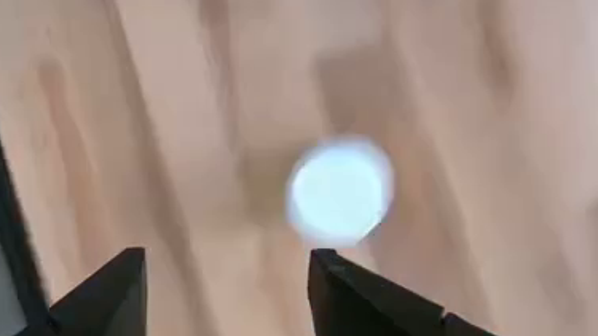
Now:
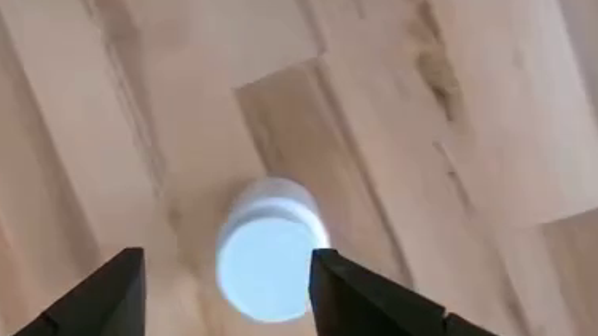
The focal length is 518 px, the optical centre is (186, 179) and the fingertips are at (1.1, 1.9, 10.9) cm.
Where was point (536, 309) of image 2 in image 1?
[583, 281]
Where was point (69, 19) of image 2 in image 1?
out of view
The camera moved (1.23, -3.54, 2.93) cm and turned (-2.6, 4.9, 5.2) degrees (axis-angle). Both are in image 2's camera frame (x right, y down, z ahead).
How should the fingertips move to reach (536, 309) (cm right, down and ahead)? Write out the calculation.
In image 1: (583, 281)
Lens distortion: small
Corrected for the turn = (583, 281) rotated by (2.6, -4.9, -5.2) degrees = (521, 220)
Disparity in y = 220 − 309 = -89 px
Pixels from centre = 220 − 179 = 41 px
Depth = (focal length × move down − pixels from centre × move ahead) ÷ disparity = (518 × (-3.54) − 41 × 2.93) ÷ (-89) = (-1833.72 − 120.13) ÷ (-89) = -1953.85 ÷ (-89) = 22.0 cm
Right of the camera ≈ 15.1 cm
Down from the camera ≈ 5.6 cm
Offset = (right, down, depth) − fingertips = (15.1, 5.6, 22.0) − (1.1, 1.9, 10.9) = (14.0, 3.7, 11.1) cm
Would closing now pinch that exact spot? no
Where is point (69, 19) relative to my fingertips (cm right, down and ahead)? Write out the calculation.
In image 1: out of view, so can't triangulate
Depth ≈ 23.6 cm
Right of the camera = (x − centre x) × depth ÷ focal length = (69 − 186) × 23.6 ÷ 518 = -5.3 cm
Down from the camera = (y − centre y) × depth ÷ focal length = (19 − 179) × 23.6 ÷ 518 = -7.3 cm
Offset = (right, down, depth) − fingertips = (-5.3, -7.3, 23.6) − (1.1, 1.9, 10.9) = (-6.4, -9.2, 12.7) cm
Would closing now pinch that exact spot? no
